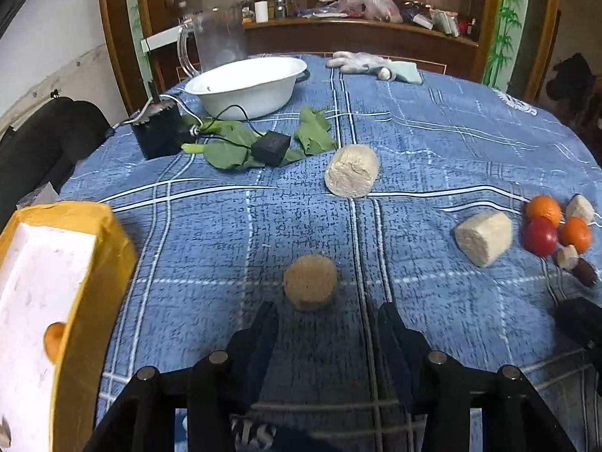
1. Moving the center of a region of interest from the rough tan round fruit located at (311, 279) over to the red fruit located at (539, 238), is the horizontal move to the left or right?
right
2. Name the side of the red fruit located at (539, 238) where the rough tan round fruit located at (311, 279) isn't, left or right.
right
